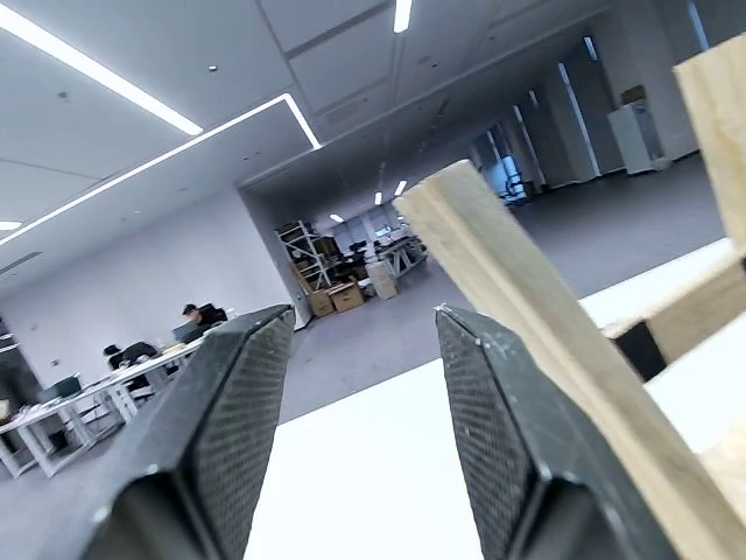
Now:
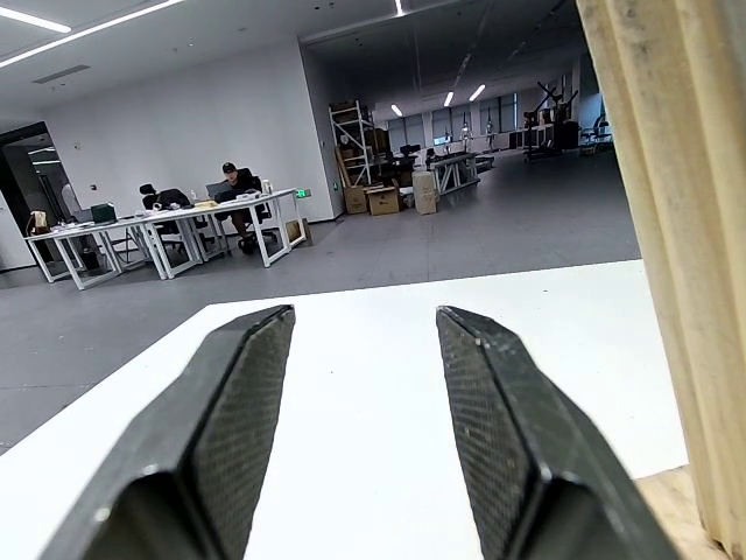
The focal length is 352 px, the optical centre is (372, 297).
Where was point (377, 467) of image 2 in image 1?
out of view
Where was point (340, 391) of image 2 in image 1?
[345, 514]
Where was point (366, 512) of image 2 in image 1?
out of view
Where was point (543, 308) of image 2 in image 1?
hidden
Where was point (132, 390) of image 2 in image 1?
out of view
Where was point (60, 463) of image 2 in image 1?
out of view
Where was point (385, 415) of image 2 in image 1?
[392, 527]
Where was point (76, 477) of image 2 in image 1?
out of view
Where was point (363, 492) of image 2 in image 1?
out of view
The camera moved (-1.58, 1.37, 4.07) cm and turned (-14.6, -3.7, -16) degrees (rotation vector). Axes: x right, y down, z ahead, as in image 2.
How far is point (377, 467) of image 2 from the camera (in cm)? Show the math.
Same point in image 1: out of view, so can't triangulate
Estimated depth ≈ 24.5 cm
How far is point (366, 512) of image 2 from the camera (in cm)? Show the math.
Same point in image 1: out of view, so can't triangulate
Estimated depth ≈ 21.5 cm
